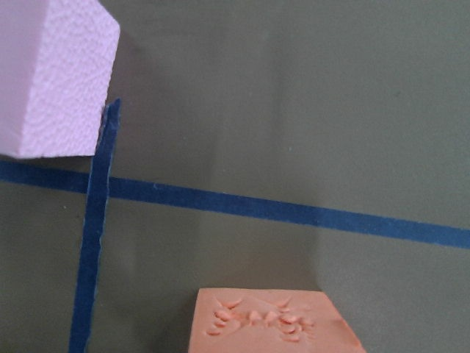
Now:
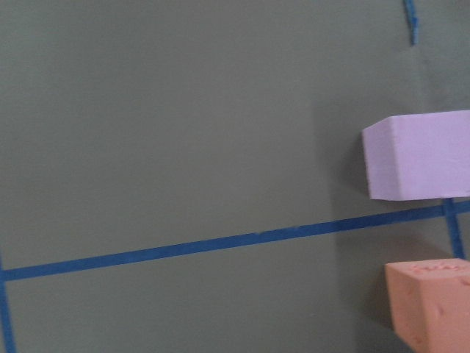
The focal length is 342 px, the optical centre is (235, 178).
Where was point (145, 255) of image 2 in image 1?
out of view
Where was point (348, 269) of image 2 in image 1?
out of view
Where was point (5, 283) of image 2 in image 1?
out of view
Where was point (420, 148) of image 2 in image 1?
out of view
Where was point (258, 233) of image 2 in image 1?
out of view
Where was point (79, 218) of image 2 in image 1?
out of view
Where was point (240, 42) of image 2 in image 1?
out of view
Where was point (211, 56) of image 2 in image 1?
out of view
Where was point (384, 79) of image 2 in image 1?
out of view
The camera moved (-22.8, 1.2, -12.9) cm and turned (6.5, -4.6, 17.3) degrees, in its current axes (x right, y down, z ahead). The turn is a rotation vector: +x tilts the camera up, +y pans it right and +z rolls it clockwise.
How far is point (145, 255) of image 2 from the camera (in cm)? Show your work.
Match in image 1: out of view, so can't triangulate
Estimated depth: about 29.8 cm
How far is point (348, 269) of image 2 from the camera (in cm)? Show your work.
Match in image 1: out of view, so can't triangulate
Estimated depth: about 29.3 cm
